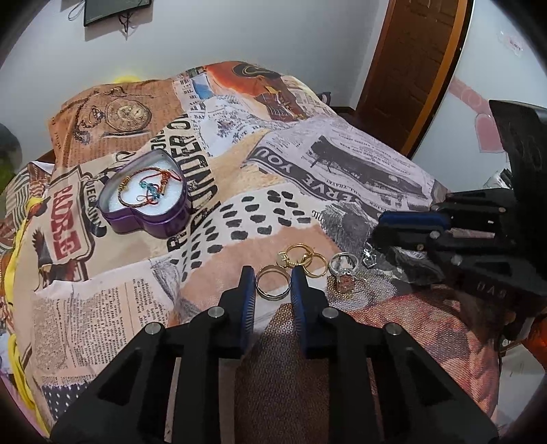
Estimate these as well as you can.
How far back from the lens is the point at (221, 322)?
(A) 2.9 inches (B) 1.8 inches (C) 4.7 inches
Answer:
A
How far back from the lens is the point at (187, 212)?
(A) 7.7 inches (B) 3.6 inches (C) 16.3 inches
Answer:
A
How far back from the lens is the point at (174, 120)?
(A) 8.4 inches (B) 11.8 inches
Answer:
B
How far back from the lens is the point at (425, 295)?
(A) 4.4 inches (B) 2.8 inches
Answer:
A
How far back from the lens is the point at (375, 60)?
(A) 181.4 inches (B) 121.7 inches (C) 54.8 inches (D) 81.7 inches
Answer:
C
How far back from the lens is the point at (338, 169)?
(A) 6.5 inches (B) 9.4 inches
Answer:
B
